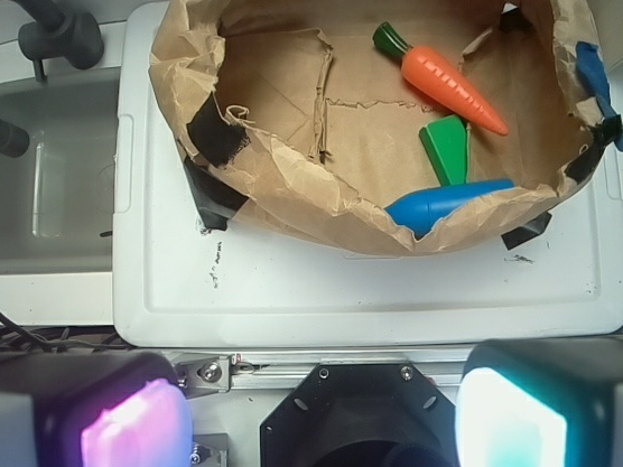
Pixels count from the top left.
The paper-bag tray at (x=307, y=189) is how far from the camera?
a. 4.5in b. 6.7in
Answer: b. 6.7in
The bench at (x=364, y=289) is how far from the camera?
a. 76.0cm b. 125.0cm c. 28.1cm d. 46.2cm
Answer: c. 28.1cm
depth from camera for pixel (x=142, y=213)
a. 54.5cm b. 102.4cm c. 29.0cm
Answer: c. 29.0cm
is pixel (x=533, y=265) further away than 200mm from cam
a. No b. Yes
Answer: b. Yes
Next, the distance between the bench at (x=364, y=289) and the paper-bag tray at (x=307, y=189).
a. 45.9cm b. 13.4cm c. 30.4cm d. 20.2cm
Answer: b. 13.4cm
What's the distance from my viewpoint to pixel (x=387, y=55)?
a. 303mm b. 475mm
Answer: a. 303mm
